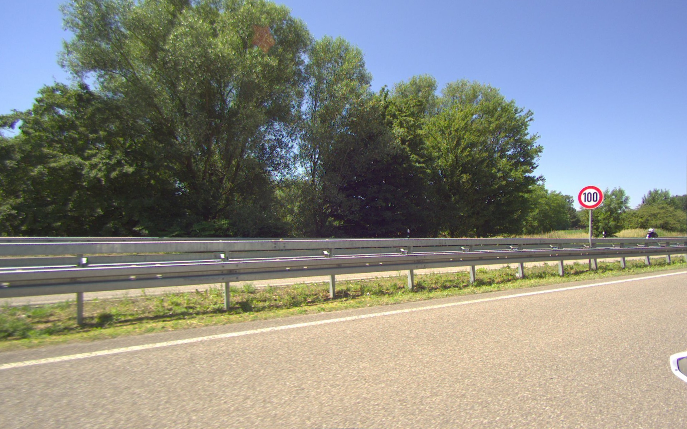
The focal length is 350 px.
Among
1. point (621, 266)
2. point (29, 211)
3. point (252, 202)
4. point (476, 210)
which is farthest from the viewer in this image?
point (476, 210)

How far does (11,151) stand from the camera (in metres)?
16.5

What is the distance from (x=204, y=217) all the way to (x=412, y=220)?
15.6 meters

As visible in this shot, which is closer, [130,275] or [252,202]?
[130,275]

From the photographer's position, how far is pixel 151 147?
19.1m

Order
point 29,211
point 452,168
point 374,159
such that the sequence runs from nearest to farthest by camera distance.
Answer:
1. point 29,211
2. point 374,159
3. point 452,168

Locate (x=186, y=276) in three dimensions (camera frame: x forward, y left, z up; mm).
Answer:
(5292, 2393, -865)

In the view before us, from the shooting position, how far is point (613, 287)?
779 centimetres

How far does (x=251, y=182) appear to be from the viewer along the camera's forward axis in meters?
25.3

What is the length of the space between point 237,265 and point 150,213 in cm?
1618

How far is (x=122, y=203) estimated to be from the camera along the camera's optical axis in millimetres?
21626

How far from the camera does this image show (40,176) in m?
17.8

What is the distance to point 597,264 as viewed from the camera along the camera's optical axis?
1178 cm

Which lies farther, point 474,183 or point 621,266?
point 474,183

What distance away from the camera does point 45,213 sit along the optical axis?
56.5ft

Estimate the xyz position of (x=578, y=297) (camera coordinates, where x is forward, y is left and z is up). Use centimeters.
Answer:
(667, -441, -147)

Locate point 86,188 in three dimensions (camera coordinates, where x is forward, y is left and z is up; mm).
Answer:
(18433, 13589, 1456)

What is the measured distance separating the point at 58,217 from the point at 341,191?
54.4 feet

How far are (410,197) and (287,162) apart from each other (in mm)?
11791

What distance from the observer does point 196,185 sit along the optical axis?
25.1 meters

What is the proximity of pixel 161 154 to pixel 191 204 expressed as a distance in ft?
10.5

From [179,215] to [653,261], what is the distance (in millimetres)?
22495

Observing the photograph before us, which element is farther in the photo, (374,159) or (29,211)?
(374,159)
